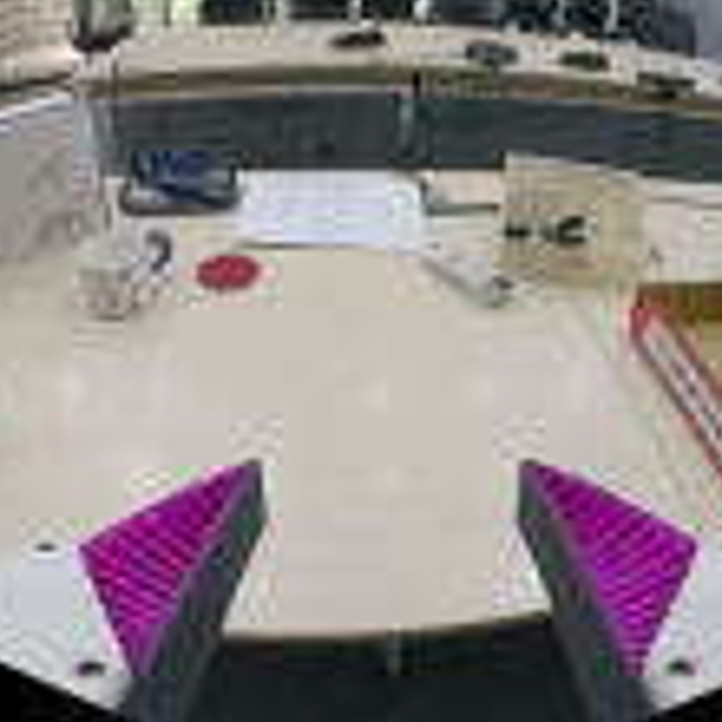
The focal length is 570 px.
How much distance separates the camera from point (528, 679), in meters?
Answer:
It's 1.087 m away.
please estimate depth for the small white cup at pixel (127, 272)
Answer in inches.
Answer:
Looks like 25.8 in.
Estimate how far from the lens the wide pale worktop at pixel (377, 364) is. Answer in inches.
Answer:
The wide pale worktop at pixel (377, 364) sits about 25.6 in away.
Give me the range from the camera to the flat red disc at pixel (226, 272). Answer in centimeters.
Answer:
It's 78.1 cm away.
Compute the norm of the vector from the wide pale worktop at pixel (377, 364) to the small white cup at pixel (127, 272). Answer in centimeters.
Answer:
Around 32.1 cm, point to point.
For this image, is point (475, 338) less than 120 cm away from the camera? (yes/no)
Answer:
Yes.
